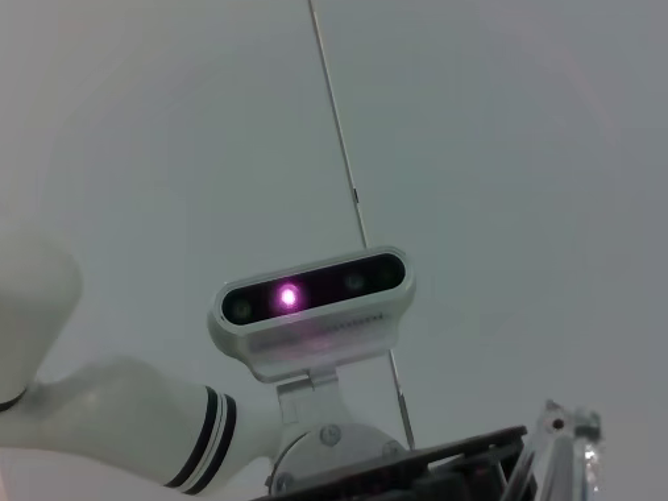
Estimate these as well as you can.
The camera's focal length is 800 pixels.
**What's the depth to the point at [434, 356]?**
66.5cm from the camera.

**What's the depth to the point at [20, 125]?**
66.4cm from the camera.

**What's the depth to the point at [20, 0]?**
65.4cm from the camera.

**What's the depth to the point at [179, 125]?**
65.6cm from the camera.

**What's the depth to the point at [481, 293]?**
65.7cm from the camera.

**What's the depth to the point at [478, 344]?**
66.2cm from the camera.

